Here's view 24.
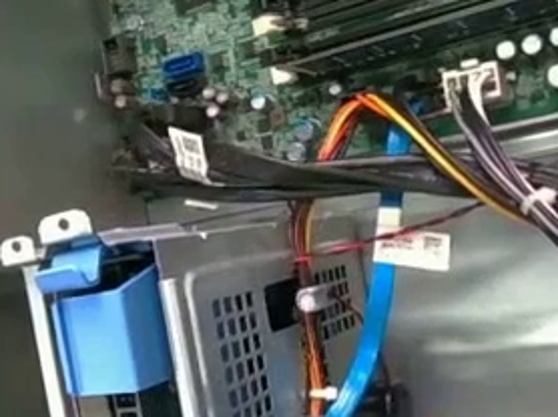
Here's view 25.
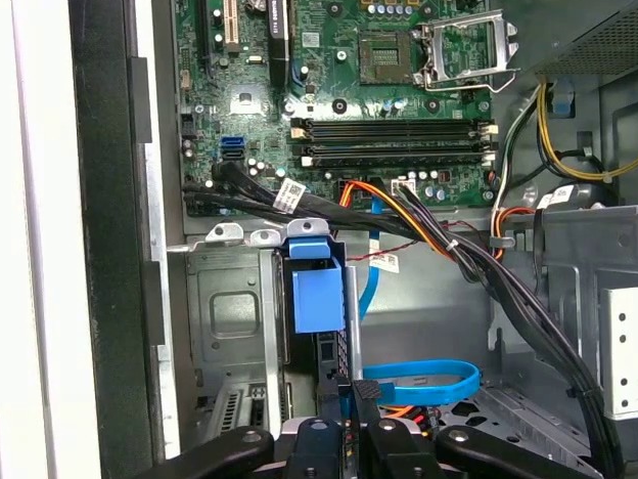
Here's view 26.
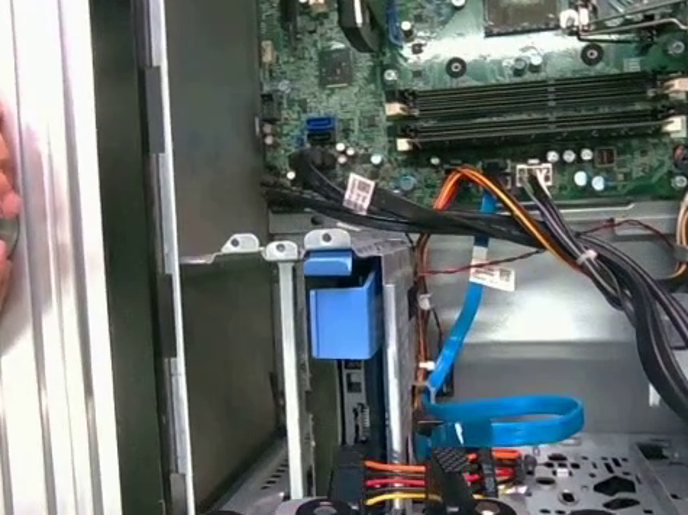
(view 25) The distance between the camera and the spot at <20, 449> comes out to 30.6 centimetres.
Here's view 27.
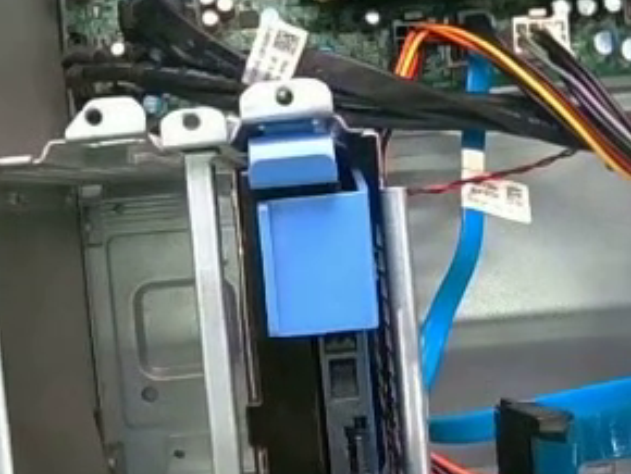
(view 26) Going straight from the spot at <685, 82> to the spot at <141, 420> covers 30.3 centimetres.
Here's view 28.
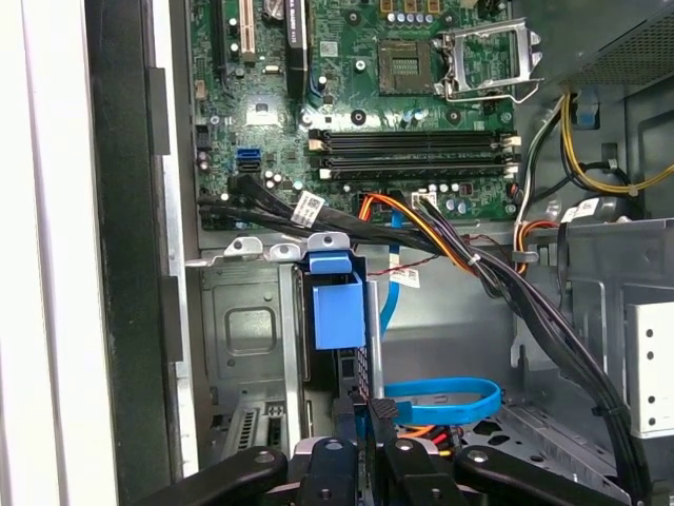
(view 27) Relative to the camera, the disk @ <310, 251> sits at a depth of 16.4 centimetres.
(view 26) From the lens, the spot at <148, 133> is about 21.2 centimetres away.
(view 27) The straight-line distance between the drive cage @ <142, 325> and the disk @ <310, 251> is 17.2 centimetres.
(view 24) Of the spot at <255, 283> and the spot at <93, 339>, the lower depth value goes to the spot at <93, 339>.
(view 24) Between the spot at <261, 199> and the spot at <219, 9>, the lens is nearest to the spot at <261, 199>.
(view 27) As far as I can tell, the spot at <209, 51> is 24.4 centimetres from the camera.
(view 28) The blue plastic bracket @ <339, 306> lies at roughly 17.2 centimetres from the camera.
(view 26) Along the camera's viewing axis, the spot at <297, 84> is 35.6 centimetres out.
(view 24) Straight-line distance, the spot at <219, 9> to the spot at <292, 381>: 16.8 centimetres.
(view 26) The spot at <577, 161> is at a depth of 31.7 centimetres.
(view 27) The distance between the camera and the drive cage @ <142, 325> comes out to 32.1 centimetres.
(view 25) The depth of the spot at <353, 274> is 18.5 centimetres.
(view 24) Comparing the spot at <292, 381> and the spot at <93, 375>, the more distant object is the spot at <292, 381>.
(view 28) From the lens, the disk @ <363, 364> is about 17.9 centimetres away.
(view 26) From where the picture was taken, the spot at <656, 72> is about 29.9 centimetres away.
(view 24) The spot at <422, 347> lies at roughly 32.9 centimetres from the camera.
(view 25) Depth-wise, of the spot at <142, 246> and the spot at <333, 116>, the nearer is the spot at <142, 246>.
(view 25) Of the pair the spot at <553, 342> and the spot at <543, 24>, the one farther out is the spot at <543, 24>.
